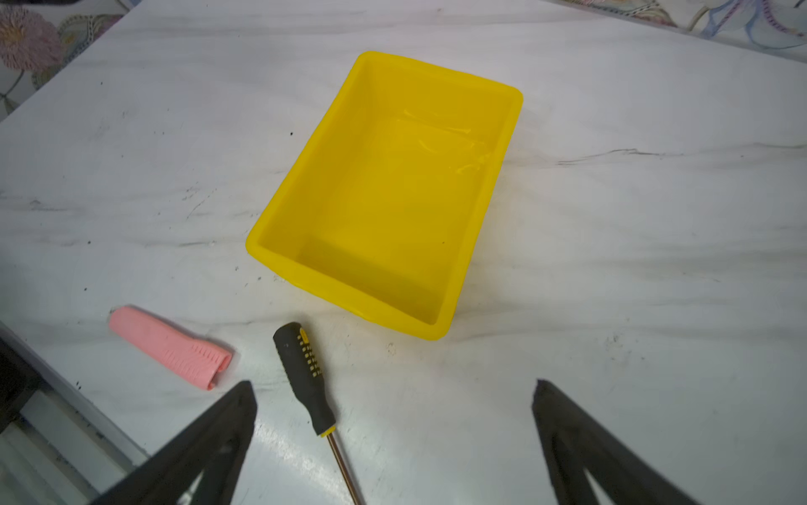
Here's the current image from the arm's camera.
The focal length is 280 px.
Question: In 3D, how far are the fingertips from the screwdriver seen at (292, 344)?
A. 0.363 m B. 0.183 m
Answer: B.

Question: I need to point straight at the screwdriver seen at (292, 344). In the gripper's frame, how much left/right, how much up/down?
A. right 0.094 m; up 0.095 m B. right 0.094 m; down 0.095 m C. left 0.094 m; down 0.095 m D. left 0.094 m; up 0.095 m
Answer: C.

